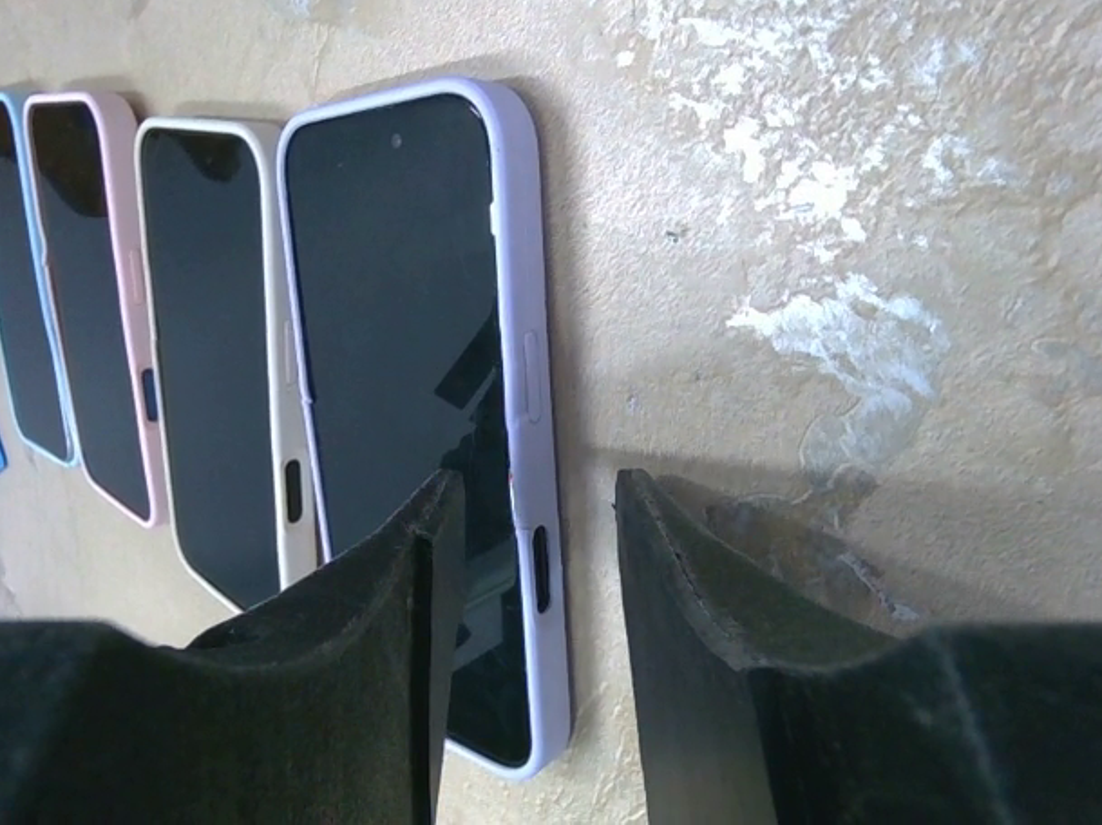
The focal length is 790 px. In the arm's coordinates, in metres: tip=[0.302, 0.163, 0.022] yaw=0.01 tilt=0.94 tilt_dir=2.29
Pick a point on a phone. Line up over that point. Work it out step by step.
Phone: pixel (409, 163)
Going straight down, the gripper lands at: (586, 466)
Offset right in the picture ≈ -0.034 m
Offset up in the picture ≈ 0.060 m
Picture right, in the arm's axes = (cos(yaw), sin(yaw)) = (cos(0.01), sin(0.01)) = (1.000, 0.010)
Picture up, in the arm's axes = (-sin(yaw), cos(yaw)) = (-0.010, 1.000)
Move = offset right · picture right + offset up · picture up = -0.034 · (1.000, 0.010) + 0.060 · (-0.010, 1.000) = (-0.035, 0.060) m
New position = tip + move = (0.302, 0.163) + (-0.035, 0.060) = (0.267, 0.223) m
Length of the move = √((-0.035)² + 0.060²) = 0.069 m
Lined up before the move (within 0.02 m)? 0.069 ≥ 0.02, so no
